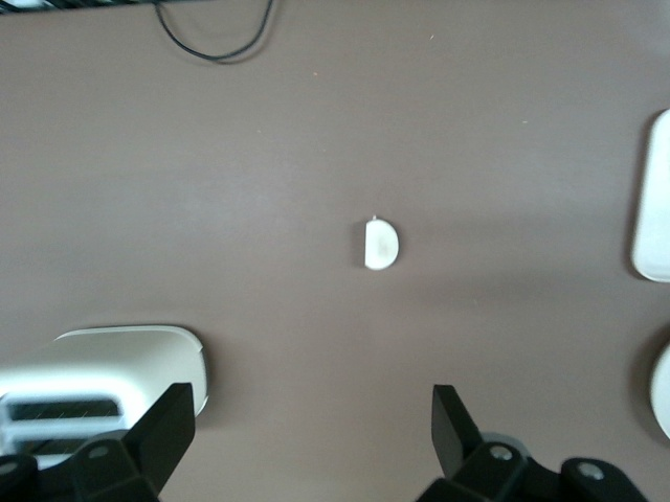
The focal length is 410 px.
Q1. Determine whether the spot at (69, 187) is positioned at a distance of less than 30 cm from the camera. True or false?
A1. False

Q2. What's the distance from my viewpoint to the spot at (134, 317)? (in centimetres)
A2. 57.7

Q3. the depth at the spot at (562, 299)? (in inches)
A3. 21.4

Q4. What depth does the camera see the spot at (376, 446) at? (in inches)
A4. 22.7

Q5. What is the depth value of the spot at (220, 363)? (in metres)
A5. 0.576

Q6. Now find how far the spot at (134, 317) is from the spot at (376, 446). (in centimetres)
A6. 39.1

